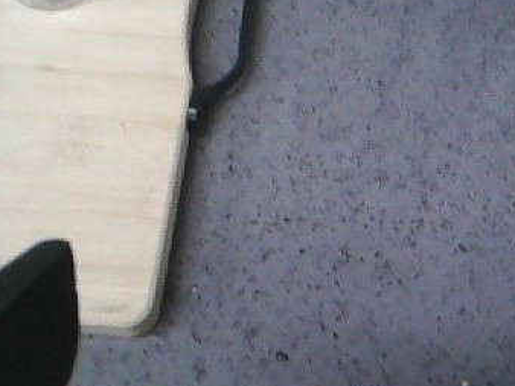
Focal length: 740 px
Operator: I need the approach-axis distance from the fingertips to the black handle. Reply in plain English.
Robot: Looking down the gripper's axis, the fingertips are behind the black handle by 0.197 metres.
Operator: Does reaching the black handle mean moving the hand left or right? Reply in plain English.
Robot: Relative to the gripper, the black handle is on the left.
